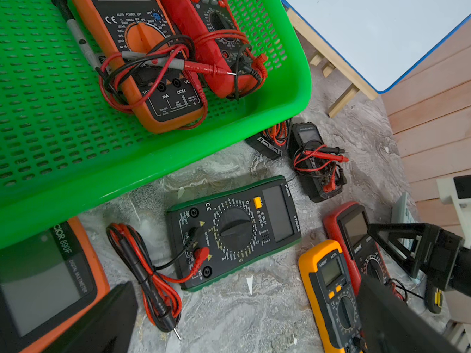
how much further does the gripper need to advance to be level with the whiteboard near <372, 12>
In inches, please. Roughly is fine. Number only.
13
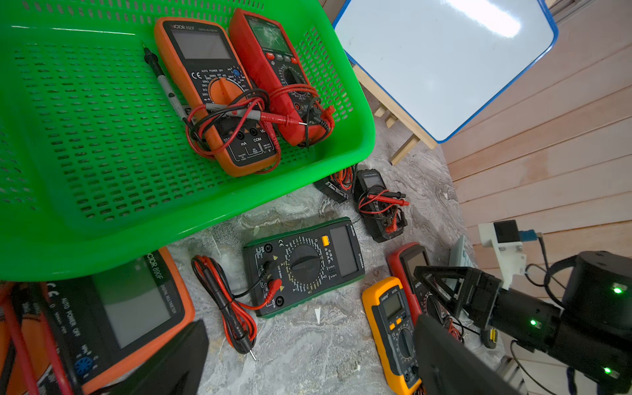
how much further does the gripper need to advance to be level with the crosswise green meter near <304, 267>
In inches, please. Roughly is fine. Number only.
5
